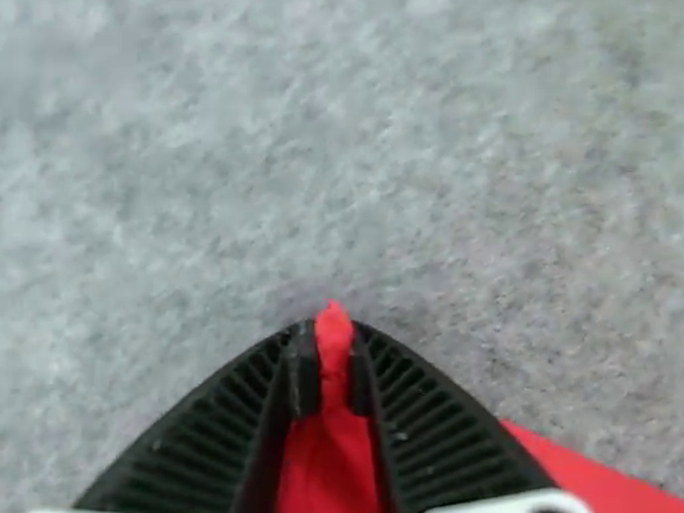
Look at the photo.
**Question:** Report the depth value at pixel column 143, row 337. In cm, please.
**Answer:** 11.5 centimetres

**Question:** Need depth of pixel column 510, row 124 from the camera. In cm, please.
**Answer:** 11.6 centimetres

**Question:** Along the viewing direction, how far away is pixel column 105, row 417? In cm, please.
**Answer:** 11.9 centimetres

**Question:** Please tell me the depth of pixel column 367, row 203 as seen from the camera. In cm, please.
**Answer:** 11.6 centimetres

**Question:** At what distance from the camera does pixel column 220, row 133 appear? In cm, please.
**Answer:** 10.7 centimetres

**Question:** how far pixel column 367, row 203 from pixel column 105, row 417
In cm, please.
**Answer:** 6.5 centimetres

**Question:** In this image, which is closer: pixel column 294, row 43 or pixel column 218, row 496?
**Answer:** Pixel column 218, row 496

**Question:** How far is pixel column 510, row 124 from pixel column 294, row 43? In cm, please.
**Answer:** 4.4 centimetres

